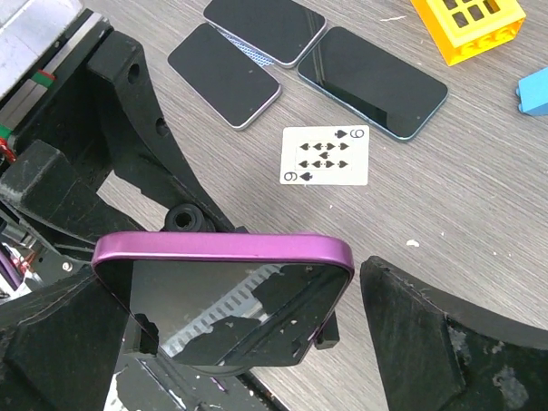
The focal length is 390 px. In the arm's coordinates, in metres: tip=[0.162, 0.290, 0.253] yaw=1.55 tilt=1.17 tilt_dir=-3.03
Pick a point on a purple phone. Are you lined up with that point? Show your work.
Purple phone: pixel (221, 313)
Where the gripper would land if it went straight down: (246, 263)
Offset right in the picture ≈ -0.004 m
Offset up in the picture ≈ -0.019 m
Picture right, in the arm's axes = (cos(yaw), sin(yaw)) = (cos(1.55), sin(1.55)) = (0.021, 1.000)
Picture up, in the arm's axes = (-sin(yaw), cos(yaw)) = (-1.000, 0.021)
Move = offset right · picture right + offset up · picture up = -0.004 · (0.021, 1.000) + (-0.019) · (-1.000, 0.021) = (0.019, -0.004) m
Target = tip + move = (0.162, 0.290) + (0.019, -0.004) = (0.181, 0.286) m
Distance to move = √(0.019² + (-0.004)²) = 0.019 m
Lined up (within 0.02 m)? 0.019 < 0.02, so yes
